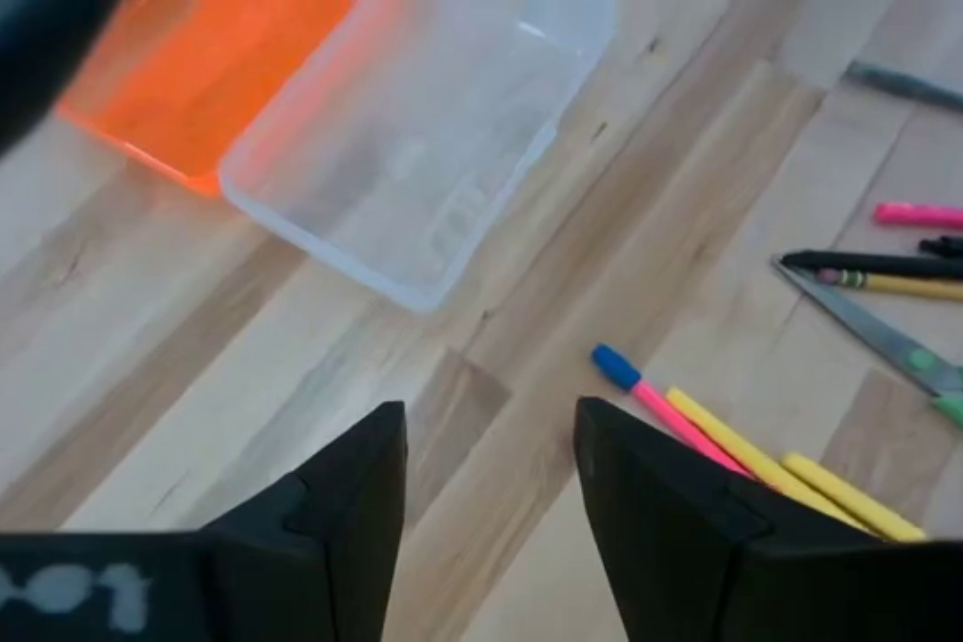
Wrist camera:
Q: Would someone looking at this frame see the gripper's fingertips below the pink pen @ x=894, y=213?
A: Yes
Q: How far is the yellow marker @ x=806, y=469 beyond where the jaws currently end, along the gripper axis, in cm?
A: 12.3 cm
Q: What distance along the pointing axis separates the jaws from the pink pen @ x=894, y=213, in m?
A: 0.208 m
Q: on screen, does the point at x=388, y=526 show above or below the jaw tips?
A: Below
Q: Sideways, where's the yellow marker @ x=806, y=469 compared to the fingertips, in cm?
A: Right 15.2 cm
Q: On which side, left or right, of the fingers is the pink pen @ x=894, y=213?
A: Right
